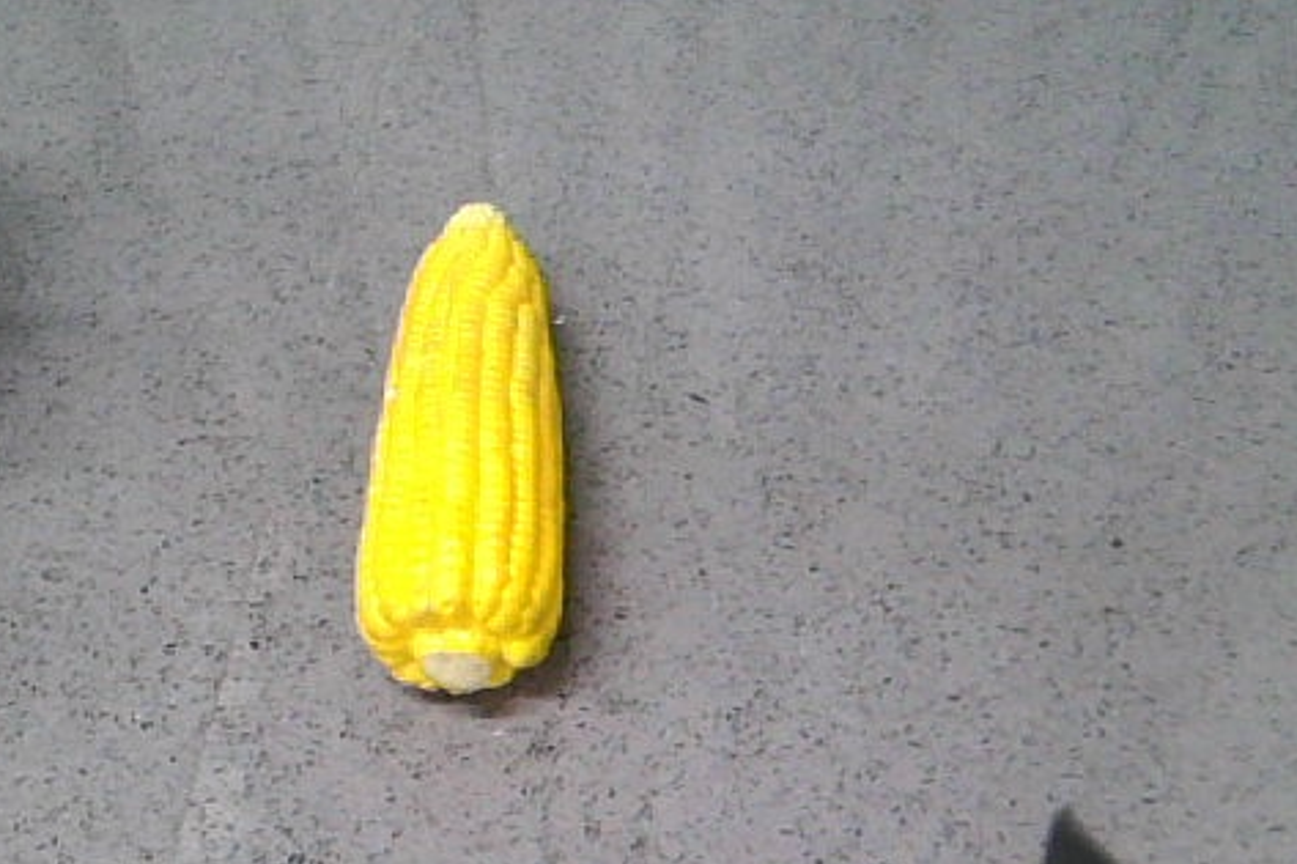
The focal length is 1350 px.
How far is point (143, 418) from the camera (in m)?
0.415
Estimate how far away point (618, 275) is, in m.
0.455
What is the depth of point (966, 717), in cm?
33.9
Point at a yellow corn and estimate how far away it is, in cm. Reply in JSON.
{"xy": [464, 503], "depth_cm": 32.7}
